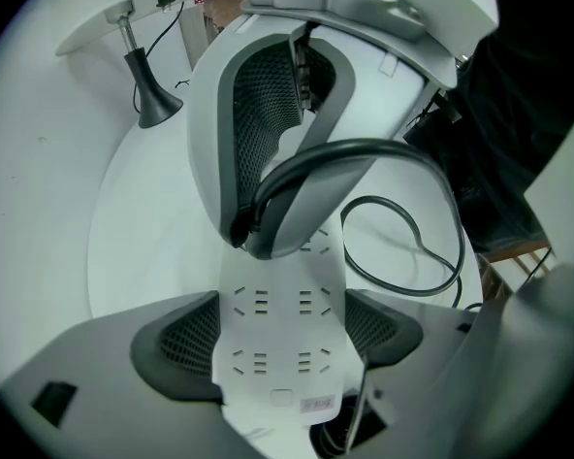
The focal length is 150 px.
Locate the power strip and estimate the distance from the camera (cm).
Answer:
[276,299], 9.2 cm

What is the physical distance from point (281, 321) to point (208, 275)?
7.2 cm

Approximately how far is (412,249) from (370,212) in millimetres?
71

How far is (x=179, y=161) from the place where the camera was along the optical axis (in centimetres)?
14.7

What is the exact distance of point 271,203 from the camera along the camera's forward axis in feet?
0.205

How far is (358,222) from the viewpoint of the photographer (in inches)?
5.76

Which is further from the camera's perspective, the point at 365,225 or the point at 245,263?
the point at 365,225

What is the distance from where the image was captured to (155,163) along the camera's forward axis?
14.3 centimetres

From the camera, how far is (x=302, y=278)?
0.323ft

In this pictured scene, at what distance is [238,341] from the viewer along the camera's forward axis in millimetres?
81

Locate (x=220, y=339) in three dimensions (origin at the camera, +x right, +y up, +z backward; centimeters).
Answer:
(-4.3, -7.3, -8.0)

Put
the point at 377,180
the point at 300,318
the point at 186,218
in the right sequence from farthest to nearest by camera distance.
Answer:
the point at 377,180 → the point at 186,218 → the point at 300,318

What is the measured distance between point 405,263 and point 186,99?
455 millimetres

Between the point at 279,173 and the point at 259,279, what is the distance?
0.071 metres

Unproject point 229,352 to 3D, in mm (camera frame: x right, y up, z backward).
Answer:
(-38, -82, -77)

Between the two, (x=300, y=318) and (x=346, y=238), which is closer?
(x=300, y=318)

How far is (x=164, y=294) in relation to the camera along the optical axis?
0.103 meters

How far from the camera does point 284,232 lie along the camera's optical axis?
0.218 feet
